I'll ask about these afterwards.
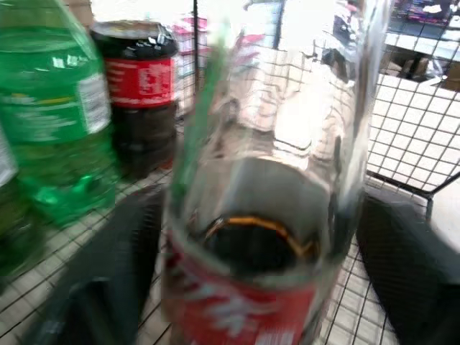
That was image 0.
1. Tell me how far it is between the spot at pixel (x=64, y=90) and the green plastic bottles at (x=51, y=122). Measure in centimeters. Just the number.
2
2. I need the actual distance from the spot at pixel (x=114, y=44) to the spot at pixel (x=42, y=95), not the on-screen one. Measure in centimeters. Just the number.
6
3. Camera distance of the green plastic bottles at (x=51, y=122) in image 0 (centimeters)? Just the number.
15
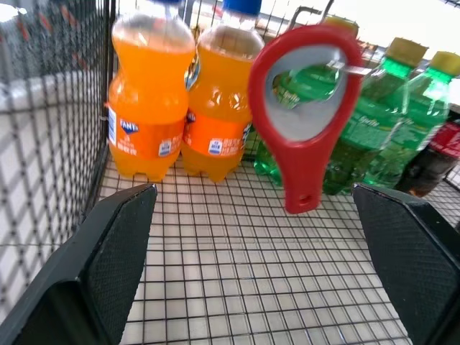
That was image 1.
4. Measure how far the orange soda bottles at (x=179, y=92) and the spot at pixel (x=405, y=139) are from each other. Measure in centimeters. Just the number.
24
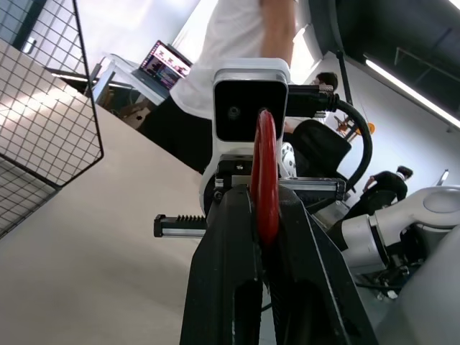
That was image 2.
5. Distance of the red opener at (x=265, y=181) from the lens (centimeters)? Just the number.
7
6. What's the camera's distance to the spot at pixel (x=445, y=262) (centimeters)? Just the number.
26
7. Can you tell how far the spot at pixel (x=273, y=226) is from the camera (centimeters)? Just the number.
7
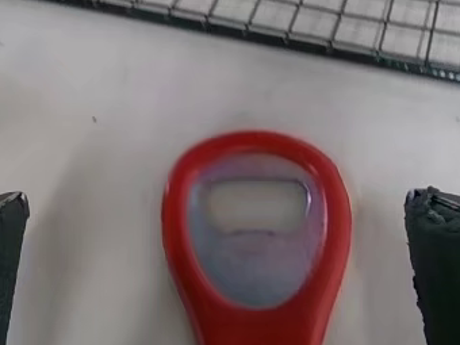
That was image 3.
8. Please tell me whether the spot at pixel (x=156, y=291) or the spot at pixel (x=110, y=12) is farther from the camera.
spot at pixel (x=110, y=12)
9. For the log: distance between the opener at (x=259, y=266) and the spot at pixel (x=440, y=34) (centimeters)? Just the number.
9
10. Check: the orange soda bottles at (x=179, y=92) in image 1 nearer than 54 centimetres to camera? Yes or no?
yes
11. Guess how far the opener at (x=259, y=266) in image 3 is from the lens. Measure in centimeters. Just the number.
12
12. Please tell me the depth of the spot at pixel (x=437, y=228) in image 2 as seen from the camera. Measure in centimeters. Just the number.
29
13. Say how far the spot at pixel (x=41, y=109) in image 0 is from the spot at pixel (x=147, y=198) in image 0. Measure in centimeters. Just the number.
11
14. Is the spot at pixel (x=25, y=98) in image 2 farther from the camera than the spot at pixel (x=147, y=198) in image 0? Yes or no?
yes
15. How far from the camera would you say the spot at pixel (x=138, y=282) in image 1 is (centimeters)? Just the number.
8
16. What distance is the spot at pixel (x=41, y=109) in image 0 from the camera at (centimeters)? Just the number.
15
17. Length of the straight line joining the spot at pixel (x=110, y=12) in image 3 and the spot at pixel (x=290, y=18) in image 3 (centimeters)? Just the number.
5
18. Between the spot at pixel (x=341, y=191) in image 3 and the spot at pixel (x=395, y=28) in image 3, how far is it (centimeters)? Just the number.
6
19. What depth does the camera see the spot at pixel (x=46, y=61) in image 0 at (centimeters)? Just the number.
14
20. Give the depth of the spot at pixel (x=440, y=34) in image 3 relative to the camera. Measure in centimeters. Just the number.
16
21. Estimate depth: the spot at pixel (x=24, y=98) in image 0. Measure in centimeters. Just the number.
14
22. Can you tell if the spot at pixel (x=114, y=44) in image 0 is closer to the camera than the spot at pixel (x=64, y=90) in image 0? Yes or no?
no
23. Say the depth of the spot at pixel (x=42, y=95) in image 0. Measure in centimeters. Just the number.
14
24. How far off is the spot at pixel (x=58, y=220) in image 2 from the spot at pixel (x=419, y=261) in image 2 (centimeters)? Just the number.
39
